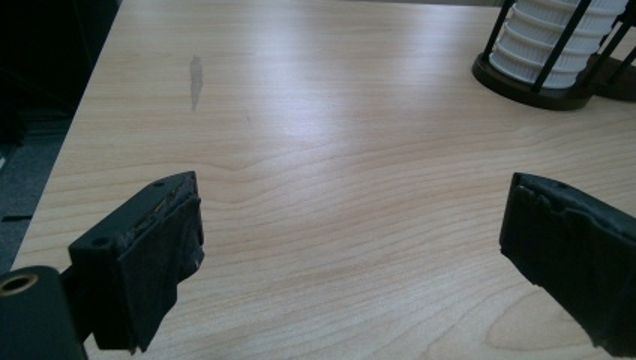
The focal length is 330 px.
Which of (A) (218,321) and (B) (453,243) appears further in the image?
(B) (453,243)

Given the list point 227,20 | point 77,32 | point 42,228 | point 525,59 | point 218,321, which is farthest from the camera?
point 77,32

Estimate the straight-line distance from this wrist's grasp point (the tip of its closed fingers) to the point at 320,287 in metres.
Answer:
0.046

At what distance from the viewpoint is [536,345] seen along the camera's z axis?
0.129m

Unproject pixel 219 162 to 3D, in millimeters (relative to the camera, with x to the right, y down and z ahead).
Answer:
(-57, -10, 188)

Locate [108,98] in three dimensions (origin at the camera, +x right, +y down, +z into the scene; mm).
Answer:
(-144, -57, 223)

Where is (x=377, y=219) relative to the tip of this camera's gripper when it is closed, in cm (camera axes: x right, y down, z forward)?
(2.1, 1.3, 5.5)

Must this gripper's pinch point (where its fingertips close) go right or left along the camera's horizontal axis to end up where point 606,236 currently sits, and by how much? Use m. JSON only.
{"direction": "right", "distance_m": 0.045}

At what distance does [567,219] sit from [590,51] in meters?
0.291

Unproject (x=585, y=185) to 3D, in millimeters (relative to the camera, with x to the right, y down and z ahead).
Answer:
(174, 3, 210)

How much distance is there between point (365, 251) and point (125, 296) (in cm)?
11.0

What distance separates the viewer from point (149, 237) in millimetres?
66

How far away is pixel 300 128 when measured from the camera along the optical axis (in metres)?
0.222

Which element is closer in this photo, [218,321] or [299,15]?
[218,321]

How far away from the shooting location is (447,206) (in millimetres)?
182

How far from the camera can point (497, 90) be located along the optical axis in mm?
298

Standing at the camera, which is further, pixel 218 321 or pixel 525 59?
pixel 525 59

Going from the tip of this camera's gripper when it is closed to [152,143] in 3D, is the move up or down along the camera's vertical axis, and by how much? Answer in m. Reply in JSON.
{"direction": "up", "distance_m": 0.030}

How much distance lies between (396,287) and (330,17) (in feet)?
1.221

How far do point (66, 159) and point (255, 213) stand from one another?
110 millimetres

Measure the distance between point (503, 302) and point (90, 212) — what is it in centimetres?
19.2

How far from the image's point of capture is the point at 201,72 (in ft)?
0.868

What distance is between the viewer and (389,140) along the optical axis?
224 mm

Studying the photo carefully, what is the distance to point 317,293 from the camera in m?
0.136

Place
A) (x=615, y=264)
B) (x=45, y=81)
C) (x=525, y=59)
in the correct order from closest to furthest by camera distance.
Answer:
(x=615, y=264)
(x=525, y=59)
(x=45, y=81)

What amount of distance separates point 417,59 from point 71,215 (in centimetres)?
32.3

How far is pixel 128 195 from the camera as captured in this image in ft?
0.531
